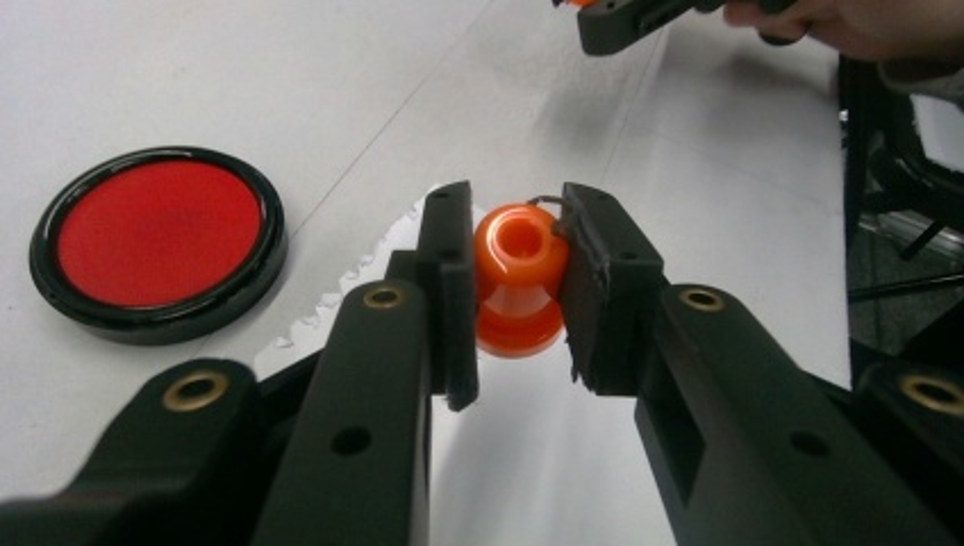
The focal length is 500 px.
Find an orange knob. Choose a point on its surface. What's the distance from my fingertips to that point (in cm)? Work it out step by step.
Where the fingertips would meet: at (503, 251), depth ≈ 10.8 cm
Orange knob: at (519, 251), depth ≈ 10.2 cm
Forward = object depth − fingertip depth = 10.2 − 10.8 = -0.6 cm
Right of the fingertips ≈ 0.3 cm
Down from the fingertips ≈ 0.0 cm
Straight-line distance = √(forward² + right² + down²) = √((-0.6)² + 0.3² + 0.0²) = 0.7 cm
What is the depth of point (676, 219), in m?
0.206
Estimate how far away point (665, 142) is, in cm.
23.1
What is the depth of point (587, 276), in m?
0.086
